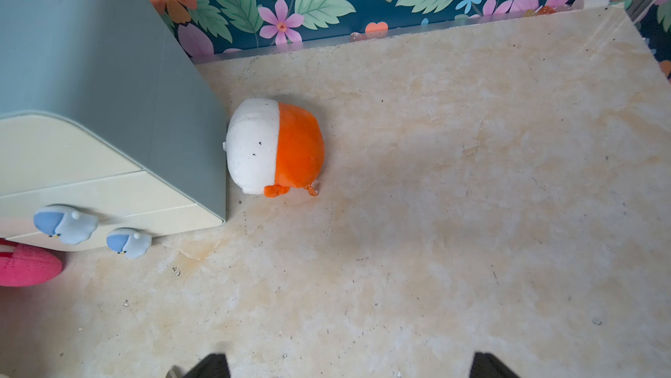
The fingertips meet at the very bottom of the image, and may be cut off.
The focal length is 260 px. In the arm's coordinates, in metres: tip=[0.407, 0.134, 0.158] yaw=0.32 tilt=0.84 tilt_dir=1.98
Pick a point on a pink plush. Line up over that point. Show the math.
Pink plush: pixel (31, 263)
Going straight down, the gripper lands at: (353, 346)
Offset right in the picture: about -0.303 m
Offset up in the picture: about 0.064 m
Picture right, in the arm's axes = (cos(yaw), sin(yaw)) = (cos(0.32), sin(0.32)) = (0.949, 0.315)
Picture up, in the arm's axes = (-sin(yaw), cos(yaw)) = (-0.315, 0.949)
Move = offset right * picture right + offset up * picture up = -0.303 * (0.949, 0.315) + 0.064 * (-0.315, 0.949) = (-0.308, -0.035) m
Goal = tip + move = (0.407, 0.134) + (-0.308, -0.035) = (0.099, 0.099) m
Length of the move = sqrt((-0.308)^2 + (-0.035)^2) = 0.310 m
Already lined up (within 0.02 m)? 0.310 >= 0.02, so no
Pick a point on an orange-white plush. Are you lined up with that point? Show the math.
Orange-white plush: pixel (274, 147)
Going straight down, the gripper lands at: (353, 346)
Offset right in the picture: about -0.067 m
Offset up in the picture: about 0.155 m
Picture right, in the arm's axes = (cos(yaw), sin(yaw)) = (cos(0.32), sin(0.32)) = (0.949, 0.315)
Picture up, in the arm's axes = (-sin(yaw), cos(yaw)) = (-0.315, 0.949)
Move = offset right * picture right + offset up * picture up = -0.067 * (0.949, 0.315) + 0.155 * (-0.315, 0.949) = (-0.112, 0.126) m
Goal = tip + move = (0.407, 0.134) + (-0.112, 0.126) = (0.295, 0.260) m
Length of the move = sqrt((-0.112)^2 + 0.126^2) = 0.169 m
Lined up (within 0.02 m)? 0.169 >= 0.02, so no
